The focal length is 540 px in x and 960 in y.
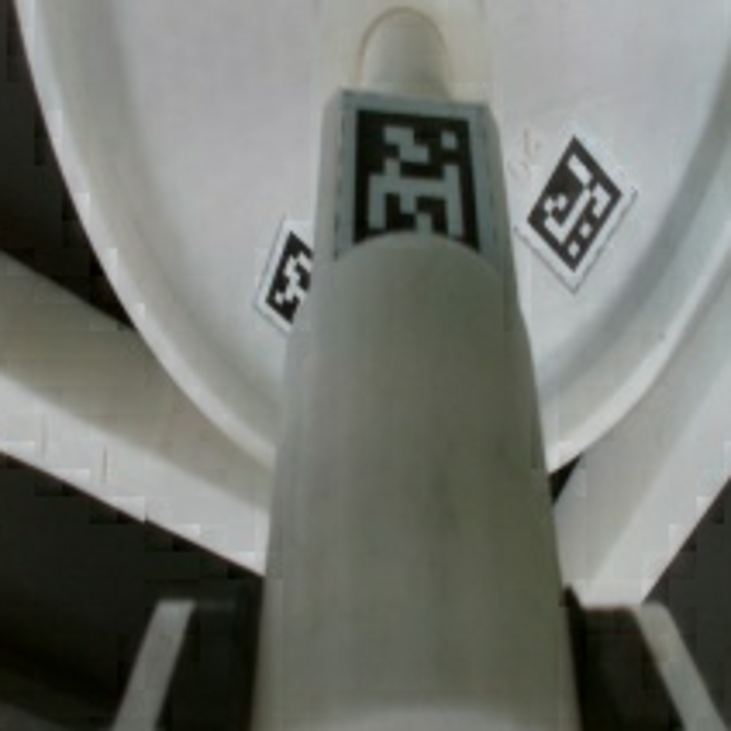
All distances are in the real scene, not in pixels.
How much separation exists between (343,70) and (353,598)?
0.104 meters

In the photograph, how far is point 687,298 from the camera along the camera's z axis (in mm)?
165

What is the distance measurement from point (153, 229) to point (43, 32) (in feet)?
0.140

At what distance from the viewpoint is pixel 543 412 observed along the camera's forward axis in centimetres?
19.1

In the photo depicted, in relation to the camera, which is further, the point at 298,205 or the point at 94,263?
the point at 94,263

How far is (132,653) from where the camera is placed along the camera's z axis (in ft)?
0.925

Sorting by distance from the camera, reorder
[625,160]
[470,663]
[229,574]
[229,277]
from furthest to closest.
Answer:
[229,574]
[229,277]
[625,160]
[470,663]

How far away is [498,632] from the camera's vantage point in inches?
2.56

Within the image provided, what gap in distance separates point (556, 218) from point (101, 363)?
0.156m

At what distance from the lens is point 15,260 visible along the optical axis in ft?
0.635

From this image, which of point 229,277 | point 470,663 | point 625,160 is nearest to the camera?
point 470,663

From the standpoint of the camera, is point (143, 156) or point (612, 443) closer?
point (143, 156)

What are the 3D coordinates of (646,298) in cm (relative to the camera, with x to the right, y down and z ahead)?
(8.9, -1.2, 17.3)

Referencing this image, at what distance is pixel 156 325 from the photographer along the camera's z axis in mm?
178

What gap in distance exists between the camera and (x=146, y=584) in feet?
0.851

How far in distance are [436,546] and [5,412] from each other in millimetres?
172

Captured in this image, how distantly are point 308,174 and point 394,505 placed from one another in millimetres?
110

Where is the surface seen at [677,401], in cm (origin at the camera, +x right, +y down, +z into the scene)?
(9.9, 0.6, 17.3)

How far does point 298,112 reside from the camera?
6.32 inches

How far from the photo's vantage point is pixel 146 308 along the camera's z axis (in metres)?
0.176

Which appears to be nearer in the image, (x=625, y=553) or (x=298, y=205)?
(x=298, y=205)

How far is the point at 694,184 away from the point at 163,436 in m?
0.176

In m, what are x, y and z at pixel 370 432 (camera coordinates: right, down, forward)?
(0.001, 0.005, 0.074)
